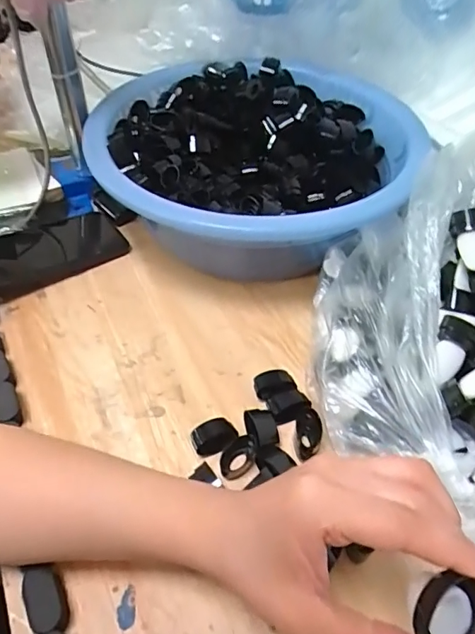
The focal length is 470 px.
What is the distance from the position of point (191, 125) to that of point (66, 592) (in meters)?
0.482

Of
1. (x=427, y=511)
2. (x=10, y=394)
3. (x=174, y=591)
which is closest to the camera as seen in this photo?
(x=427, y=511)

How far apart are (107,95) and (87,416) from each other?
39.6 centimetres

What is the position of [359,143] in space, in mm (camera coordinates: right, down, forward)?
(142, -201, 552)

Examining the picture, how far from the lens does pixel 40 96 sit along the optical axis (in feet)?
1.952

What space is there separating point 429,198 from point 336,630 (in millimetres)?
329

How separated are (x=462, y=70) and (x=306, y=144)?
0.835 ft

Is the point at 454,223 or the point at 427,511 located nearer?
the point at 427,511

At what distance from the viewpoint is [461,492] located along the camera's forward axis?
298 millimetres

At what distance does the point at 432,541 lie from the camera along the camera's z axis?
18.9 centimetres

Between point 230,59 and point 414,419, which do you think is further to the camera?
point 230,59

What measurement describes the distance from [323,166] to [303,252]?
6.18 inches

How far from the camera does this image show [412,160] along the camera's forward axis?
47.2 cm

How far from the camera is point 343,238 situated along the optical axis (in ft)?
1.507

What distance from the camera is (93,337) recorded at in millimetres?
441

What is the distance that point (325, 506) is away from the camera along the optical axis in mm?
195

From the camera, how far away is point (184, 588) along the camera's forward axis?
0.305m

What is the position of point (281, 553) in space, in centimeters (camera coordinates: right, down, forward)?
(1.9, 10.2, 20.5)

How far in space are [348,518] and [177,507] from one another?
9.9 cm

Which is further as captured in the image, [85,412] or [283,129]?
[283,129]

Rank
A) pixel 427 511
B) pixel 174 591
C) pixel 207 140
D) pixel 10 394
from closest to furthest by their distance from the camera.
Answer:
pixel 427 511 → pixel 174 591 → pixel 10 394 → pixel 207 140

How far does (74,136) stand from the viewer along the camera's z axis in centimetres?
57.8

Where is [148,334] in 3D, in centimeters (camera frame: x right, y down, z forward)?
(-8.4, 1.6, 44.3)
